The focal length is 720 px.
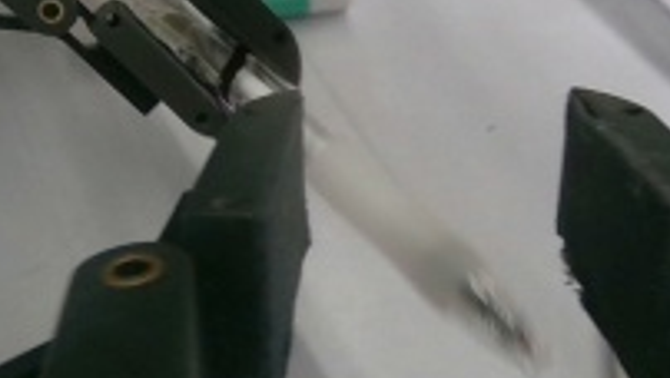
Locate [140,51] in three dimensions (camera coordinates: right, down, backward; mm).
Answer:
(-39, -28, -144)

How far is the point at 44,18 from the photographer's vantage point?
5.43 inches

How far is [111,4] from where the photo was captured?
0.140 metres

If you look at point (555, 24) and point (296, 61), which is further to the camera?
point (555, 24)

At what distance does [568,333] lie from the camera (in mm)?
195

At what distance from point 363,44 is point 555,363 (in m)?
0.119

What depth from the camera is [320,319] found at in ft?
0.652

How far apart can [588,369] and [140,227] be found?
129mm

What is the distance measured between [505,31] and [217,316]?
0.649ft

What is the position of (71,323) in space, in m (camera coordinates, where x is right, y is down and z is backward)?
(-0.023, 0.011, -0.065)

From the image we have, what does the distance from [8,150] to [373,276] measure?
0.119m

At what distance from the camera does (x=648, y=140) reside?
0.083 m

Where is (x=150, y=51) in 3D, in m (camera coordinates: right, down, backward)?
(-0.037, -0.028, -0.144)

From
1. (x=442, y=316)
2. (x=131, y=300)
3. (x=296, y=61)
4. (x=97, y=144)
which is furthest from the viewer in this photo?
(x=97, y=144)

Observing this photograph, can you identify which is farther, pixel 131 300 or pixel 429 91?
pixel 429 91

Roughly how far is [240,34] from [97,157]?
0.092m

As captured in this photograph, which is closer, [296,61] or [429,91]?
[296,61]

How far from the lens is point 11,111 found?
23.4 centimetres

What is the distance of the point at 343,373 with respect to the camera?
0.192 m

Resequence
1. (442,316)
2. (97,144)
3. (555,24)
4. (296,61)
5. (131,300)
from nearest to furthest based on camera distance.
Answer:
(131,300) < (296,61) < (442,316) < (97,144) < (555,24)

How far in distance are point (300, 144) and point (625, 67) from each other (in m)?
0.180

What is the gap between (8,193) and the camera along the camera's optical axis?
0.219m

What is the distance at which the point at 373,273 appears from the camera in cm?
20.5
